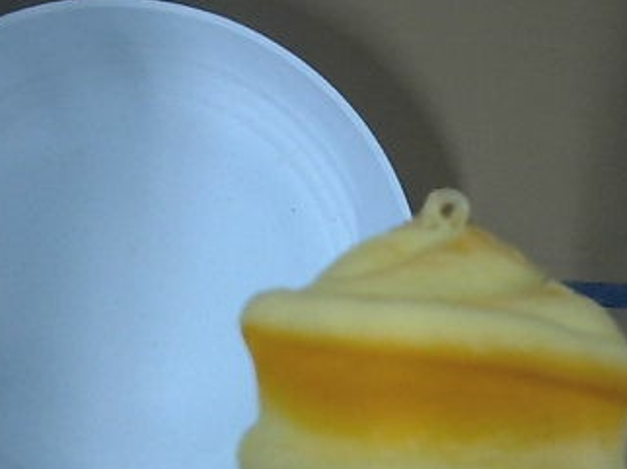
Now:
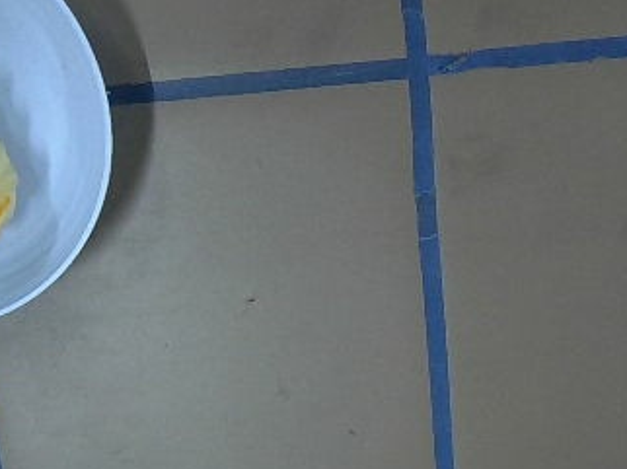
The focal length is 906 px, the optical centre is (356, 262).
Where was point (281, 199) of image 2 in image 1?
hidden
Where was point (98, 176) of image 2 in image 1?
hidden
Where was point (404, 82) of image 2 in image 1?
out of view
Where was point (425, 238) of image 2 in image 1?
out of view
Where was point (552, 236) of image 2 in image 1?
out of view
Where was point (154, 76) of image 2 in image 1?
hidden
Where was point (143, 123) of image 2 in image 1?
hidden
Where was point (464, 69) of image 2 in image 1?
out of view
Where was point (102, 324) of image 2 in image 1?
out of view
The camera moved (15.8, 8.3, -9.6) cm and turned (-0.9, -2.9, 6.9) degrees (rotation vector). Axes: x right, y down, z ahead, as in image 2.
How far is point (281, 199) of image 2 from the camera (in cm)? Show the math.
In image 1: hidden, so can't triangulate
Depth ≈ 45.4 cm
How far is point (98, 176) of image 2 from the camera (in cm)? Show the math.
In image 1: hidden, so can't triangulate
Depth ≈ 43.5 cm
